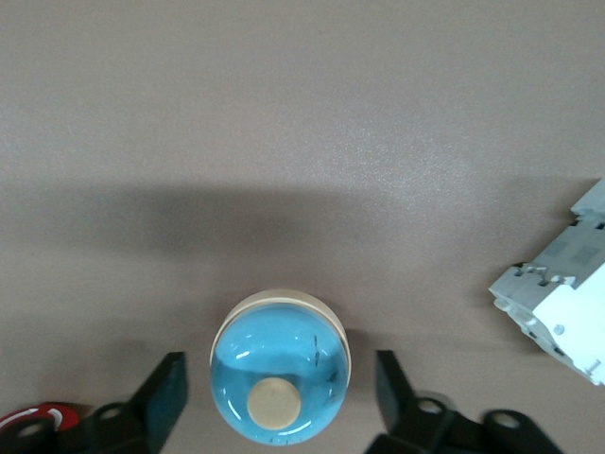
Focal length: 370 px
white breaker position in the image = (562, 303)
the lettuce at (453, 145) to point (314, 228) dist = Not in the image
